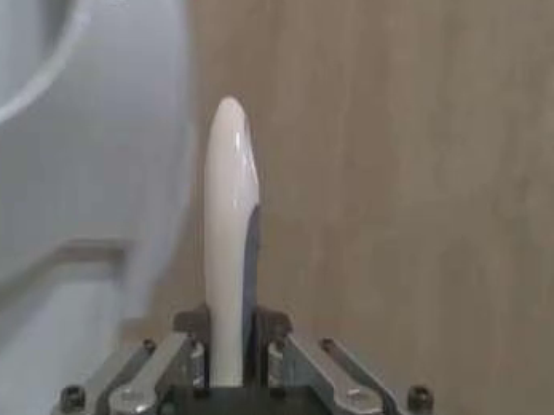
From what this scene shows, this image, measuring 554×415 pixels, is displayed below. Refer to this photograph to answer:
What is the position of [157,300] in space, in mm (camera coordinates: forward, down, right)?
(353, 48, -84)

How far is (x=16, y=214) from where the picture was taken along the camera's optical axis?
25.4cm

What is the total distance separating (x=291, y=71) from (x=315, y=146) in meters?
0.083

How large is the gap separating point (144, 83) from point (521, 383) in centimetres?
42.3

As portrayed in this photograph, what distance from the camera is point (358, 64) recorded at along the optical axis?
63.0 cm

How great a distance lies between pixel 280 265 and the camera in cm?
66.7

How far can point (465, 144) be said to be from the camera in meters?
0.567

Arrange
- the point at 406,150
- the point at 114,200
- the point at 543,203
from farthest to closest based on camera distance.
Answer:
the point at 406,150 > the point at 543,203 > the point at 114,200

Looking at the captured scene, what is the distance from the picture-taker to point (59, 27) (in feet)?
1.026

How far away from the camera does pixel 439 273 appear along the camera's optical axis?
0.575 metres

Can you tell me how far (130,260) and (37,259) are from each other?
72mm

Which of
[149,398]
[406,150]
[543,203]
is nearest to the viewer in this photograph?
[149,398]

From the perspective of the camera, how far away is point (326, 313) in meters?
0.634

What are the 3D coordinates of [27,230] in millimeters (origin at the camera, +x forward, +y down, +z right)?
(261, 9, -132)

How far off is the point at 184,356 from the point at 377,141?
0.484m

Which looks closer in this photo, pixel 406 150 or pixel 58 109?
pixel 58 109

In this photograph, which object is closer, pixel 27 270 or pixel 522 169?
pixel 27 270

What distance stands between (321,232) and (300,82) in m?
0.146

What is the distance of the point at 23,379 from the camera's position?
0.919 ft

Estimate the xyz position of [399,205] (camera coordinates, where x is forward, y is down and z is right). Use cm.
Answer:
(59.9, -0.3, 13.3)

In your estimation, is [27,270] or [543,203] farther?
[543,203]

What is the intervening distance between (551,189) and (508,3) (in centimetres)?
14.7

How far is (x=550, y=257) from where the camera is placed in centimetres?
52.6
